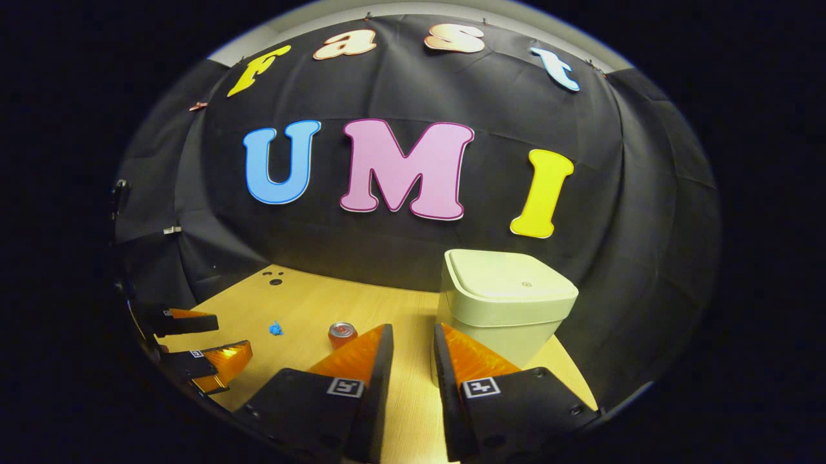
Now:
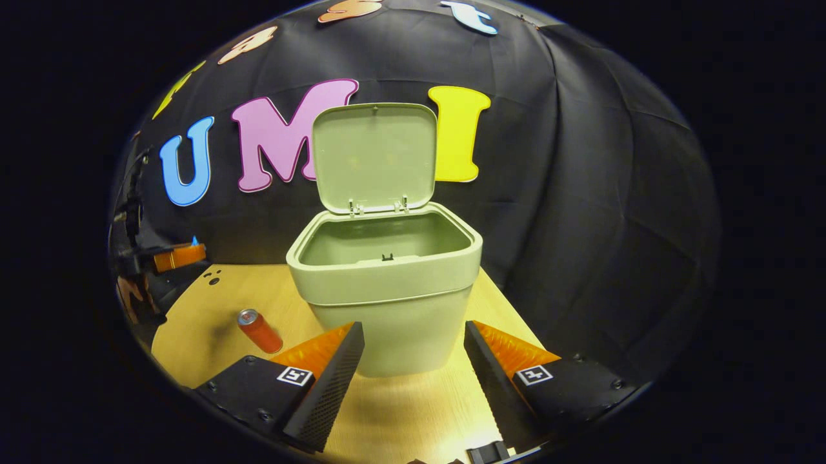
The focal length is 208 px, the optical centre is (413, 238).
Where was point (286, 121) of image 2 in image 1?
[404, 153]
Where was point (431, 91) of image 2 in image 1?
[531, 154]
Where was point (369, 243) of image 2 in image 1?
hidden
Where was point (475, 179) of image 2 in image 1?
[550, 236]
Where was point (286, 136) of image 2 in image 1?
[402, 167]
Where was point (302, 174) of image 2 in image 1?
[410, 208]
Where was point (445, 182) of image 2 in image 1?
[526, 236]
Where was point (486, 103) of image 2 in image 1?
[570, 169]
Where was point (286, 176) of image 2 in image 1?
[394, 206]
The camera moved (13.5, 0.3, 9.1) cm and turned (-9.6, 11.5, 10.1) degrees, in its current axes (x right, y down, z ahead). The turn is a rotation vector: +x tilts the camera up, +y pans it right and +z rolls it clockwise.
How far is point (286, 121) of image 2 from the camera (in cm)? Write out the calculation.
Same point in image 1: (404, 153)
Lens distortion: too large to triangulate
Depth ≈ 35.2 cm
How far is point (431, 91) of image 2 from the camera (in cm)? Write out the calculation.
Same point in image 1: (531, 154)
Lens distortion: too large to triangulate
Depth ≈ 36.9 cm
